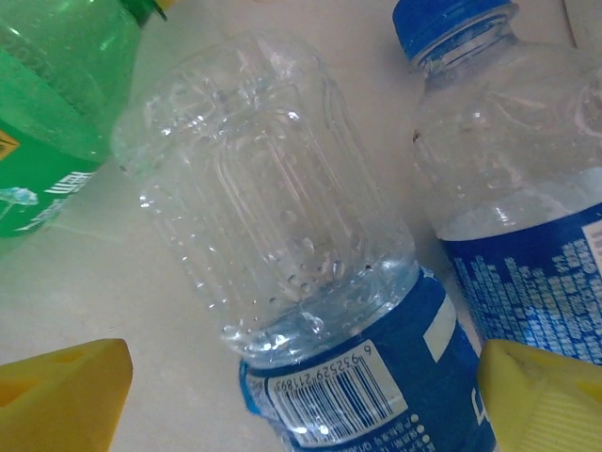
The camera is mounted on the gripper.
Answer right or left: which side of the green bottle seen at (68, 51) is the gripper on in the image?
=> right
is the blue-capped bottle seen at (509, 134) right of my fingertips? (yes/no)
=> yes
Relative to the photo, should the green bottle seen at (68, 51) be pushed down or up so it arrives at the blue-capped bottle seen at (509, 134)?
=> down
